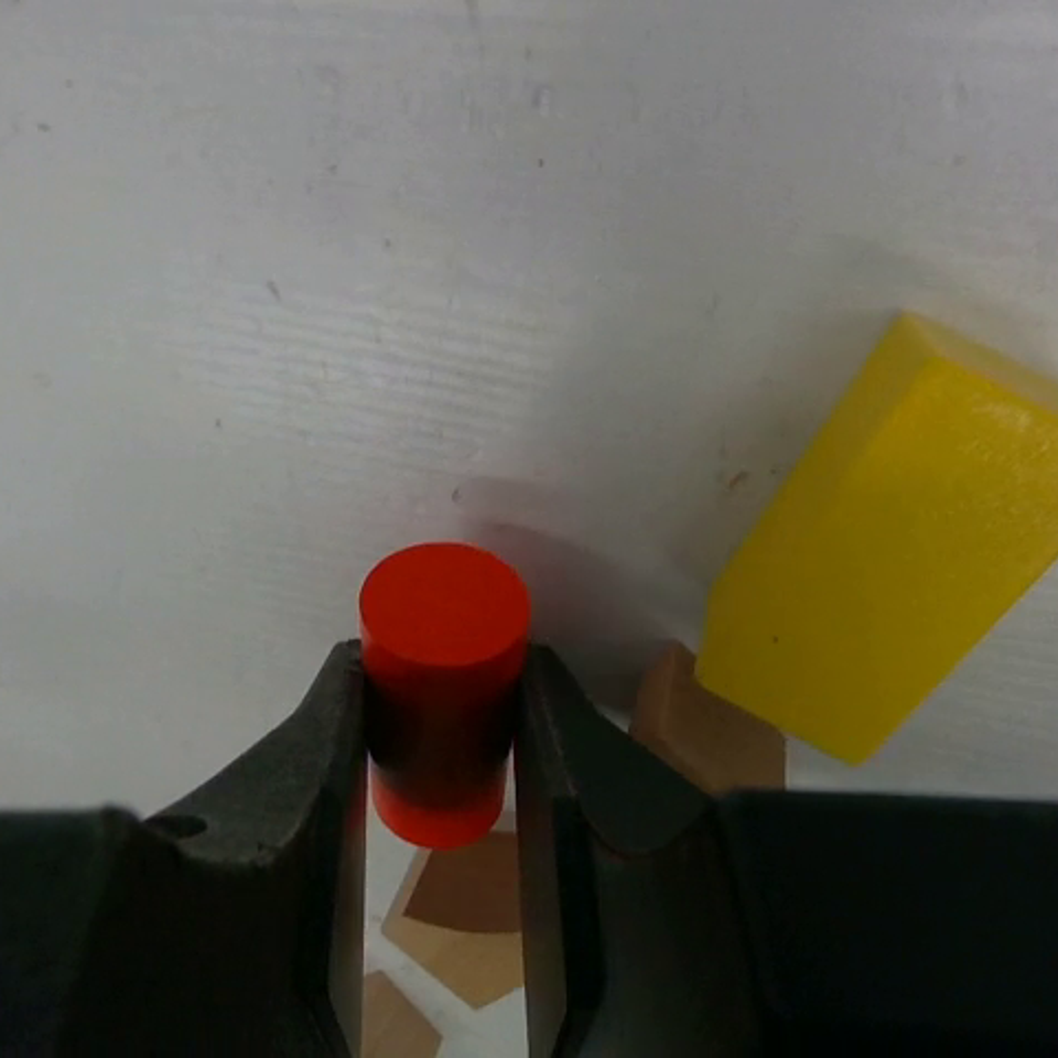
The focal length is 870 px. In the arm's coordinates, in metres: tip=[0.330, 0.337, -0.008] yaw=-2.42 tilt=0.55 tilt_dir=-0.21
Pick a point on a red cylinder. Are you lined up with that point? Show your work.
Red cylinder: at (444, 613)
Where the gripper would land: (452, 647)
Gap right in the image ≈ 0.007 m
Gap up in the image ≈ 0.020 m
Image right, in the arm's axes = (cos(yaw), sin(yaw)) = (cos(-2.42), sin(-2.42)) = (-0.751, -0.661)
Image up, in the arm's axes = (-sin(yaw), cos(yaw)) = (0.661, -0.751)
Move = gap right × image right + gap up × image up = 0.007 × (-0.751, -0.661) + 0.020 × (0.661, -0.751) = (0.008, -0.020) m
Target = tip + move = (0.330, 0.337) + (0.008, -0.020) = (0.338, 0.317) m
Distance to move = √(0.008² + (-0.020)²) = 0.022 m
Lined up (within 0.02 m)? 0.022 ≥ 0.02, so no
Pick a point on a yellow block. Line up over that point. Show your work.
Yellow block: at (907, 541)
Where the gripper would land: (452, 647)
Gap right in the image ≈ 0.062 m
Gap up in the image ≈ 0.040 m
Image right, in the arm's axes = (cos(yaw), sin(yaw)) = (cos(-2.42), sin(-2.42)) = (-0.751, -0.661)
Image up, in the arm's axes = (-sin(yaw), cos(yaw)) = (0.661, -0.751)
Move = gap right × image right + gap up × image up = 0.062 × (-0.751, -0.661) + 0.040 × (0.661, -0.751) = (-0.020, -0.071) m
Target = tip + move = (0.330, 0.337) + (-0.020, -0.071) = (0.310, 0.266) m
Distance to move = √((-0.020)² + (-0.071)²) = 0.074 m
Lined up to begin with (within 0.02 m)? 0.074 ≥ 0.02, so no
